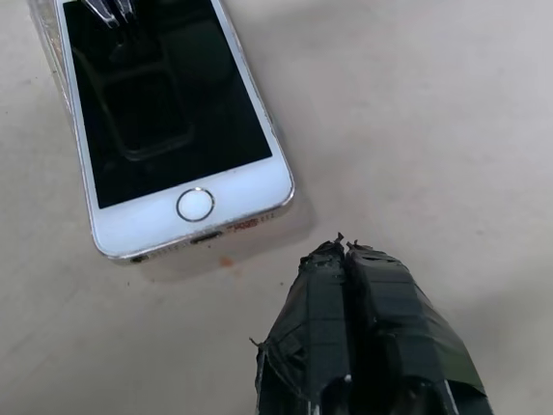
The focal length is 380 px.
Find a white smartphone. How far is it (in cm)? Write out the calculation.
Pixel: (185, 168)
Opposite edges: (76, 134), (263, 102)
Apparent span = √((263 − 76)² + (134 − 102)²) = 190 px
Physical span ≈ 6.3 cm
Depth = focal length × physical span / apparent span = 380 × 6.3 / 190 = 12.6 cm
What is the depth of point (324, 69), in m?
0.15
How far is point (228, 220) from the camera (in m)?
0.12
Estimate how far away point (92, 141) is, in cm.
12.4
